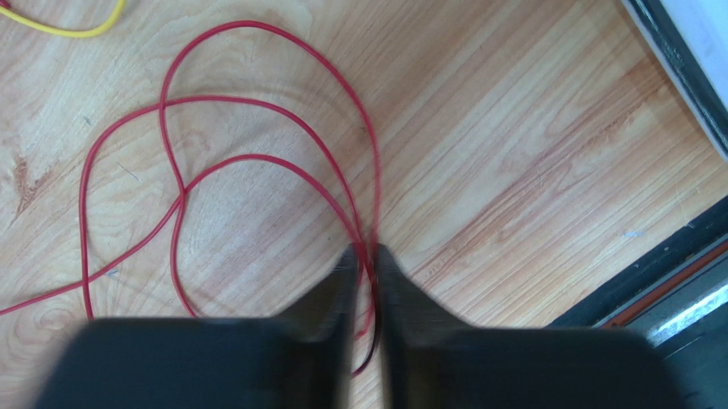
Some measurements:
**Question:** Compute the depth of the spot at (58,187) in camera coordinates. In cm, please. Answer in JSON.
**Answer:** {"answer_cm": 13.7}

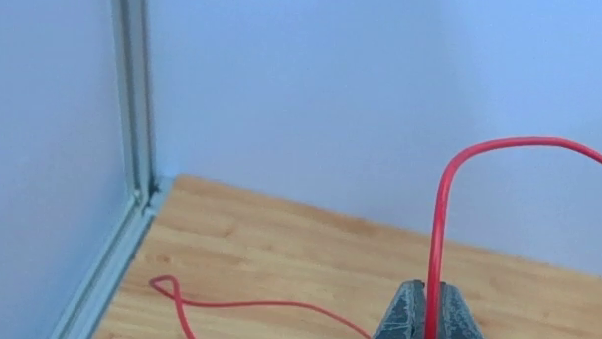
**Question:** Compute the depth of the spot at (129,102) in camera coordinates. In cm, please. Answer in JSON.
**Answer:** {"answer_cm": 87.4}

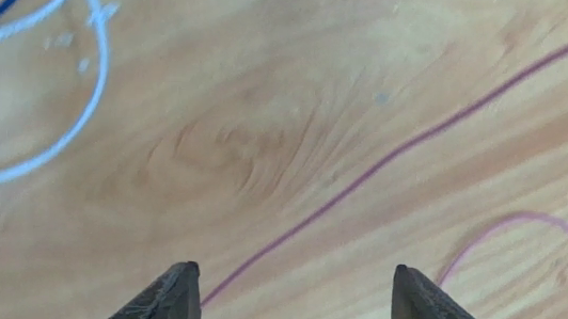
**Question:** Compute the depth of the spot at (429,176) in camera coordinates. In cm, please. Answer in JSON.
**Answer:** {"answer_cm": 21.0}

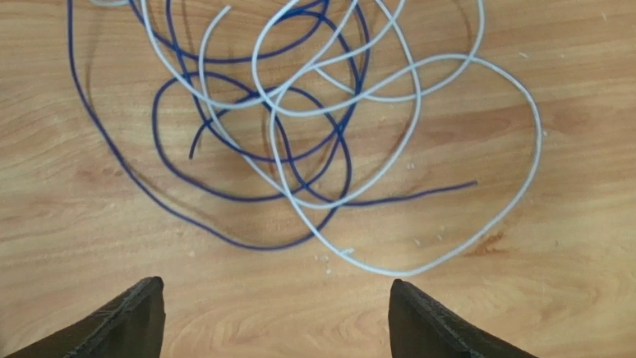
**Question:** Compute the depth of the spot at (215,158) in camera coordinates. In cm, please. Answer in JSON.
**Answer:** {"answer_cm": 26.0}

